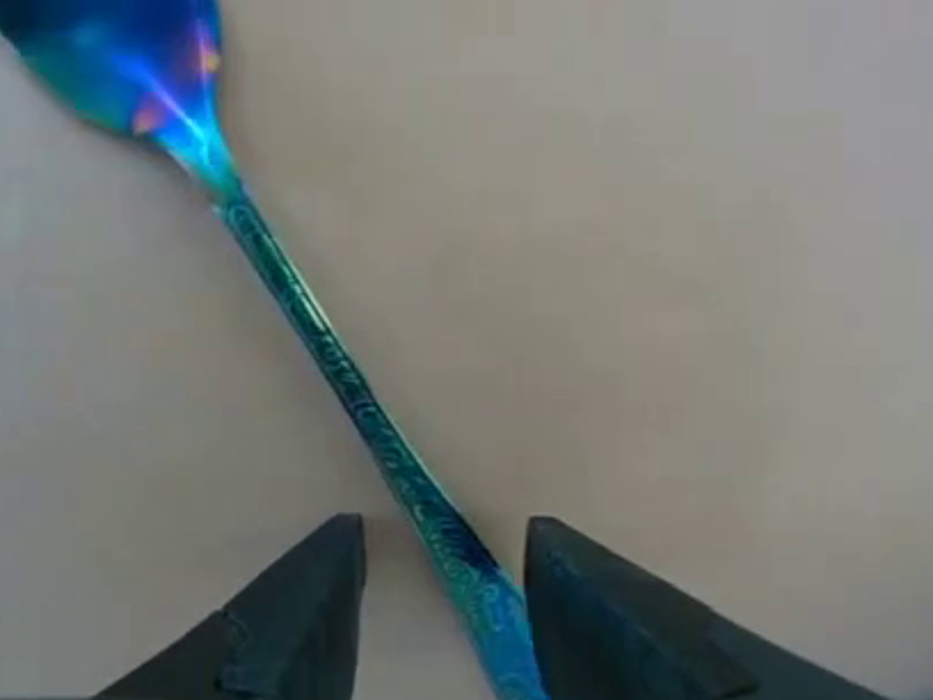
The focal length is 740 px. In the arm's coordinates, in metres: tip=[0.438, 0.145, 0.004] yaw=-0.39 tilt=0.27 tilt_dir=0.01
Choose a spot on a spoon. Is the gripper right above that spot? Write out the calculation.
Spoon: at (122, 53)
Where the gripper would land: (443, 547)
Error right in the image ≈ -0.039 m
Error up in the image ≈ 0.064 m
Image right, in the arm's axes = (cos(yaw), sin(yaw)) = (cos(-0.39), sin(-0.39)) = (0.925, -0.380)
Image up, in the arm's axes = (-sin(yaw), cos(yaw)) = (0.380, 0.925)
Move = error right × image right + error up × image up = -0.039 × (0.925, -0.380) + 0.064 × (0.380, 0.925) = (-0.012, 0.074) m
Goal = tip + move = (0.438, 0.145) + (-0.012, 0.074) = (0.426, 0.219) m
Distance to move = √((-0.012)² + 0.074²) = 0.075 m
Lined up (within 0.02 m)? 0.075 ≥ 0.02, so no
